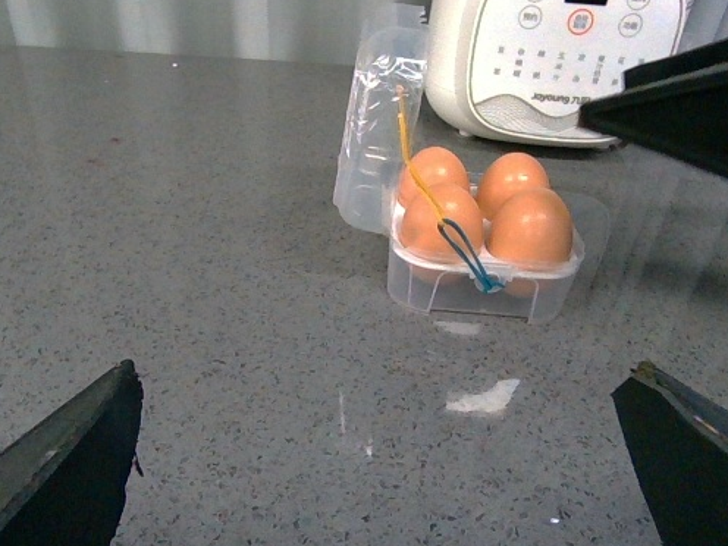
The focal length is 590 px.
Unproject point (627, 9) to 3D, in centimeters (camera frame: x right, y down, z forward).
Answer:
(19.6, -19.6, 44.1)

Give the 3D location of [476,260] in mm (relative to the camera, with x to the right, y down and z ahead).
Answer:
(55, -6, 292)

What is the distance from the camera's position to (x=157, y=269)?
33.1 centimetres

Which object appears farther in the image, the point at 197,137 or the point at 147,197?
the point at 197,137

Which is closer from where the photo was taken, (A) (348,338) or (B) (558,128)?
(A) (348,338)

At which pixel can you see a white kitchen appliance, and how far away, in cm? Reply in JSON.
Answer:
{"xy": [562, 31], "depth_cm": 45.0}

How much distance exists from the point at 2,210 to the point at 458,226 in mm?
299

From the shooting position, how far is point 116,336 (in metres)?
0.280

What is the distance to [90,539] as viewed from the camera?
0.081m

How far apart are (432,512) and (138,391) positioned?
0.497 ft

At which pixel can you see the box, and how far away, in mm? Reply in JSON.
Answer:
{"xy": [477, 295], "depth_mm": 309}

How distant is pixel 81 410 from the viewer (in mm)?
82

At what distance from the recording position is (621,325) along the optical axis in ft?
1.067

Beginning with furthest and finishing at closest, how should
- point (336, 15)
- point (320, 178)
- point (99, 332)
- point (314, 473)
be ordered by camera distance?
point (336, 15), point (320, 178), point (99, 332), point (314, 473)

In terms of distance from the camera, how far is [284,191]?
16.75 inches

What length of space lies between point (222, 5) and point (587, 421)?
646 mm

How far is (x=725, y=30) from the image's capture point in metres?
0.706

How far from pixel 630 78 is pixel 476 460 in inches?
8.25

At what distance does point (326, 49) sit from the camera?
72.9cm
